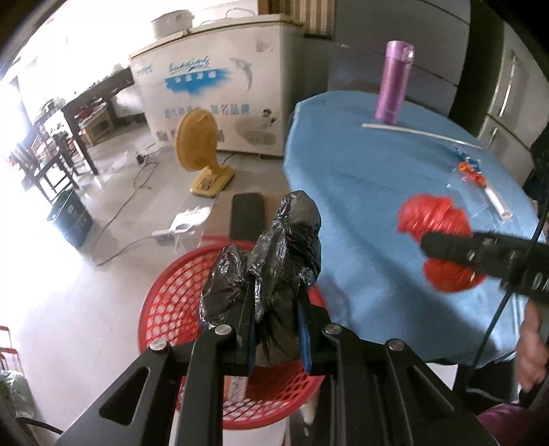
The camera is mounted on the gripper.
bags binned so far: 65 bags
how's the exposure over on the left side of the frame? very bright, washed out
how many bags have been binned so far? 65 bags
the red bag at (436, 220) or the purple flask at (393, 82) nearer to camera the red bag
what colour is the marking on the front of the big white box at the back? blue
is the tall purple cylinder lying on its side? No, it's standing upright on the table.
